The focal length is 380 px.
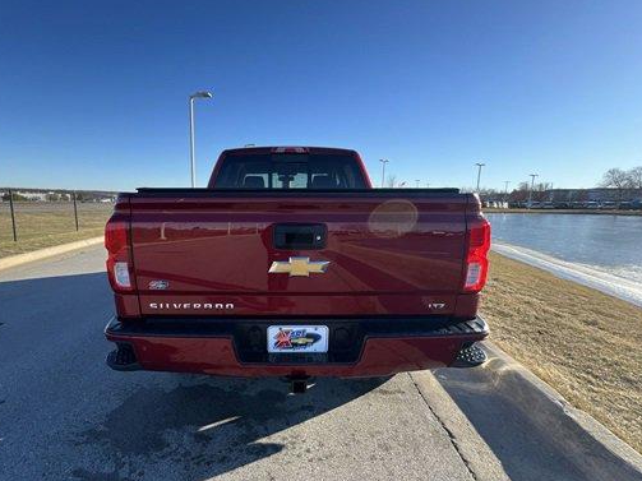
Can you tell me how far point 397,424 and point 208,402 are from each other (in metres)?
1.53

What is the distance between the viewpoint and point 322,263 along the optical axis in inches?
91.4

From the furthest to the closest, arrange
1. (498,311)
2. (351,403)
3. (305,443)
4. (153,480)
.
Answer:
(498,311)
(351,403)
(305,443)
(153,480)

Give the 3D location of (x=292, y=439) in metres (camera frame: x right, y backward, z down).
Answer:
(-0.21, -2.66, 1.44)

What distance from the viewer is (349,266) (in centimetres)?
236

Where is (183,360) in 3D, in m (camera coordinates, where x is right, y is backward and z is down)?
(-0.87, -2.27, 0.76)

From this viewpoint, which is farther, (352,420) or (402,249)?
(352,420)

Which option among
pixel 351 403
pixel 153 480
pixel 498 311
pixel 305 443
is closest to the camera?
pixel 153 480

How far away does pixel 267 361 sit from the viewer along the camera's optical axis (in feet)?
7.66

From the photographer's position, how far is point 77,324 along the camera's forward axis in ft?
15.1

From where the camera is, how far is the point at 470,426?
9.61 ft

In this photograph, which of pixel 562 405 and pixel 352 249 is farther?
pixel 562 405

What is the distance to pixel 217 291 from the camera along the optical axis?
7.55 feet

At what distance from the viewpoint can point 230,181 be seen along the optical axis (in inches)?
167

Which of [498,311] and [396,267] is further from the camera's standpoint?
[498,311]

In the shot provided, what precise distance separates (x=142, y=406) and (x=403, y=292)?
7.53 ft

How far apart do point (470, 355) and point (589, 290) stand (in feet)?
23.0

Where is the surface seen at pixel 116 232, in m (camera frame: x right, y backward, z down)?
(-1.22, -2.16, -0.04)

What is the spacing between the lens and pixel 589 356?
165 inches

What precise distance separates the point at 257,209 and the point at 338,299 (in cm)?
76

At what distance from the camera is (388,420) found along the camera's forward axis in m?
2.95

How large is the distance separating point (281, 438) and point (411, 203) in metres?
1.88

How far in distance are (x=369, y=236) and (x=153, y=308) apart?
1.43 m
